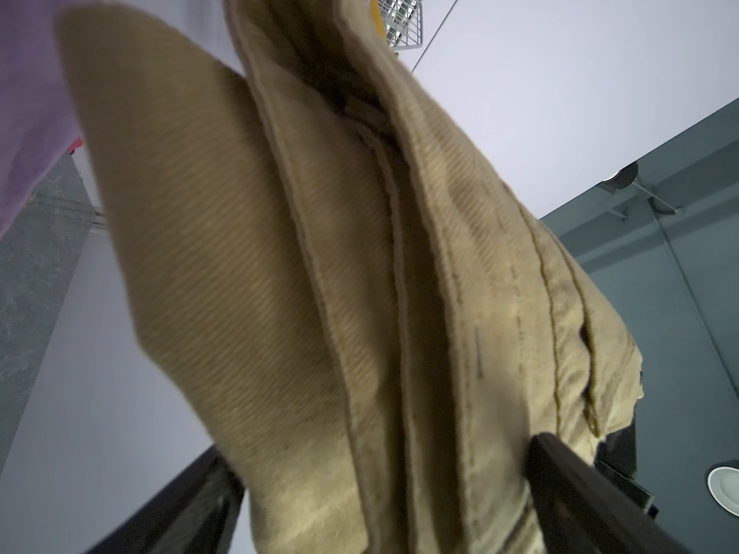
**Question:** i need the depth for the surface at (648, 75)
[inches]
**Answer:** It's about 18.7 in away.

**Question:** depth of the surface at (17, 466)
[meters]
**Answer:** Approximately 0.518 m.

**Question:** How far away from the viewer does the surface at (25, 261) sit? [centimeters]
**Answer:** The surface at (25, 261) sits about 45.2 cm away.

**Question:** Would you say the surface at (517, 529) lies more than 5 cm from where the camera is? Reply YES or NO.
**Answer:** YES

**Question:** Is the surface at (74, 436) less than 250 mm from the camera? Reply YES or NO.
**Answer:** NO

